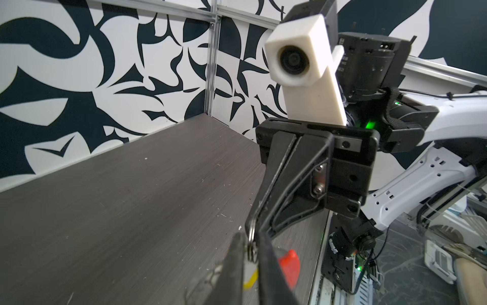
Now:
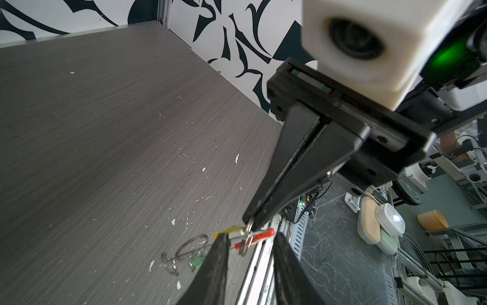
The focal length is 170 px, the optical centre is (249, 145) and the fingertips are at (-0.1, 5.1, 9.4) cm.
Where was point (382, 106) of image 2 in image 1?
[338, 125]
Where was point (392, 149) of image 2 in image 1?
[356, 149]
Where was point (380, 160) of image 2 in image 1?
[353, 161]
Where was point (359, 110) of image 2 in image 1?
[324, 130]
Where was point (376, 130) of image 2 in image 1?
[339, 139]
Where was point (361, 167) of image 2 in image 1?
[345, 181]
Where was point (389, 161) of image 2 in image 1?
[358, 160]
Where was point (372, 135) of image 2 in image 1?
[338, 144]
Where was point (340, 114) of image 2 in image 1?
[309, 131]
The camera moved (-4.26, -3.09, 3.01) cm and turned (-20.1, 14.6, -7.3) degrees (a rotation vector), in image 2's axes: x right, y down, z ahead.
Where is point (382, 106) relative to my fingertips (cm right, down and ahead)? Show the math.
In image 1: (338, 125)
Lens distortion: small
Corrected for the turn = (338, 125) rotated by (20.1, -14.6, 7.3) degrees = (299, 74)
Parallax in x = 299 - 382 = -83 px
Pixels from centre = 299 - 249 = 50 px
Depth = (focal length * move right - pixels from centre * move ahead) / parallax = (170 * (-4.26) - 50 * 3.01) / (-83) = (-724.2 - 150.5) / (-83) = -874.7 / (-83) = 10.5 cm
Right of the camera = (x - centre x) * depth / focal length = (382 - 249) * 10.5 / 170 = 8.2 cm
Down from the camera = (y - centre y) * depth / focal length = (106 - 145) * 10.5 / 170 = -2.4 cm
Offset = (right, down, depth) - fingertips = (8.2, -2.4, 10.5) - (-0.1, 5.1, 9.4) = (8.3, -7.5, 1.1) cm
Would the fingertips close on that exact spot? no
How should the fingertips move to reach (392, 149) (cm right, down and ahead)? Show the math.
In image 1: (356, 149)
Lens distortion: small
Corrected for the turn = (356, 149) rotated by (20.1, -14.6, 7.3) degrees = (308, 101)
Parallax in x = 308 - 392 = -84 px
Pixels from centre = 308 - 249 = 59 px
Depth = (focal length * move right - pixels from centre * move ahead) / parallax = (170 * (-4.26) - 59 * 3.01) / (-84) = (-724.2 - 177.59) / (-84) = -901.79 / (-84) = 10.7 cm
Right of the camera = (x - centre x) * depth / focal length = (392 - 249) * 10.7 / 170 = 9.0 cm
Down from the camera = (y - centre y) * depth / focal length = (149 - 145) * 10.7 / 170 = 0.3 cm
Offset = (right, down, depth) - fingertips = (9.0, 0.3, 10.7) - (-0.1, 5.1, 9.4) = (9.1, -4.8, 1.3) cm
Would the fingertips close on that exact spot? no
